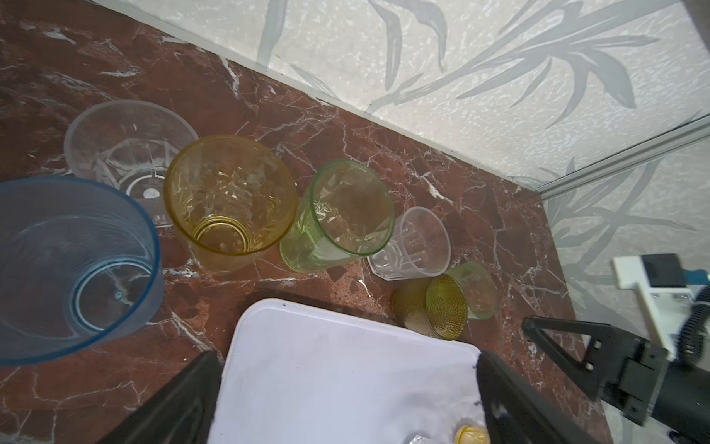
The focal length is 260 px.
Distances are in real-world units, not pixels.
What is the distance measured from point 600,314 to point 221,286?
2.753 ft

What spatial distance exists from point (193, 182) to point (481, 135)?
1.912 feet

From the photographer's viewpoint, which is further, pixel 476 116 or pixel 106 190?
pixel 476 116

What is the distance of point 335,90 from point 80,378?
1.522ft

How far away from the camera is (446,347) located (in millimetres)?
401

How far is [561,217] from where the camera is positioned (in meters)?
0.748

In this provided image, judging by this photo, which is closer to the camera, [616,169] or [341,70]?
[341,70]

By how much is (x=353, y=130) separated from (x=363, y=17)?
150mm

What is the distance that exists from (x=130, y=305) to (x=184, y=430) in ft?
0.699

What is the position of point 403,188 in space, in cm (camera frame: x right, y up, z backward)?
(8.6, 5.7, -46.9)

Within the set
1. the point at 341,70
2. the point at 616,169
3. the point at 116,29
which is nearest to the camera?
the point at 116,29

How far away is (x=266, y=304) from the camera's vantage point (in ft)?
0.927

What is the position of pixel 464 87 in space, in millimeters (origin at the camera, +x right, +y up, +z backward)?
(197, 228, -471)

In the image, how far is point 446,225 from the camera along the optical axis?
0.499m

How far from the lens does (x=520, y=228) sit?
634 mm

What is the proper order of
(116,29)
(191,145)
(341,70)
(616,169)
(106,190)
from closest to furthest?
(106,190)
(191,145)
(116,29)
(341,70)
(616,169)

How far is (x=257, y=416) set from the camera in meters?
0.255

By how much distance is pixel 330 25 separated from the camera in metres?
0.369

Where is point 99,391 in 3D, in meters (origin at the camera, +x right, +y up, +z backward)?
(-0.207, -0.128, -0.208)

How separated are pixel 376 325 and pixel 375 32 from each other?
39.0 cm

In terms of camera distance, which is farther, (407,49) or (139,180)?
(407,49)

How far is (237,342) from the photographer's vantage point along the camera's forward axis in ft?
0.865

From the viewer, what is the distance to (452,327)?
12.64 inches
